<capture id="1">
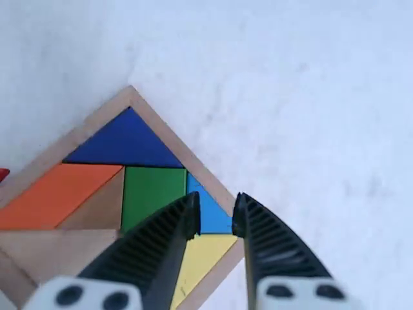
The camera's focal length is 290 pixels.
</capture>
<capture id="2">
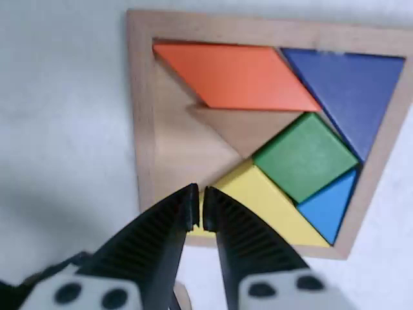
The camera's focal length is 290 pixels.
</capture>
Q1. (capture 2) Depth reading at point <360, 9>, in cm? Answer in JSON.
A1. {"answer_cm": 12.8}

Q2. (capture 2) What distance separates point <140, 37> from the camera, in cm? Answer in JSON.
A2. {"answer_cm": 14.1}

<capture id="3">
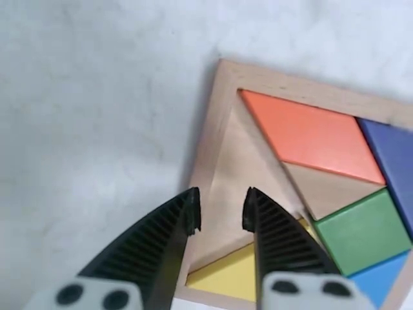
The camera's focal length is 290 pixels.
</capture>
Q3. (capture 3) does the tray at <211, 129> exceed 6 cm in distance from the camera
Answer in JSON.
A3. {"answer": true}

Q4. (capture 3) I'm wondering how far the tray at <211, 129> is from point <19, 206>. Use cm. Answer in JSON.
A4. {"answer_cm": 10.4}

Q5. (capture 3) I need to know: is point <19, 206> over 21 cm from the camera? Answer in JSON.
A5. {"answer": false}

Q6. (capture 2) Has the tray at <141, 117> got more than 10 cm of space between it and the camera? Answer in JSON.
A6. {"answer": true}

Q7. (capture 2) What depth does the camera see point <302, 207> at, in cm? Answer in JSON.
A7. {"answer_cm": 18.1}

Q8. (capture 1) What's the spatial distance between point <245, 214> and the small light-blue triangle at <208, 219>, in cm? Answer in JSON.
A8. {"answer_cm": 6.4}

